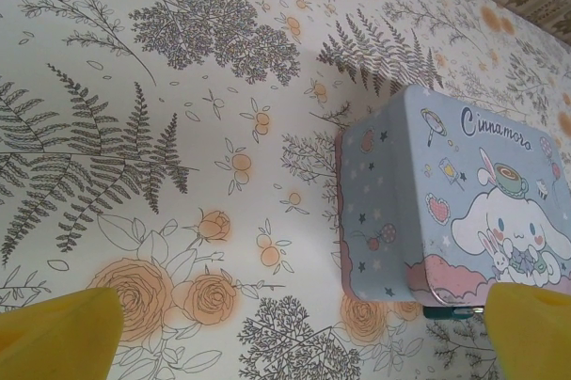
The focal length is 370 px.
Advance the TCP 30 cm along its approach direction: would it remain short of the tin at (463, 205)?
no
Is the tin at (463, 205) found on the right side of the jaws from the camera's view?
yes
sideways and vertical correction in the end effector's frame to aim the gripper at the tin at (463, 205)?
right by 9.5 cm, down by 4.0 cm
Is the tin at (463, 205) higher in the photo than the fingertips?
yes
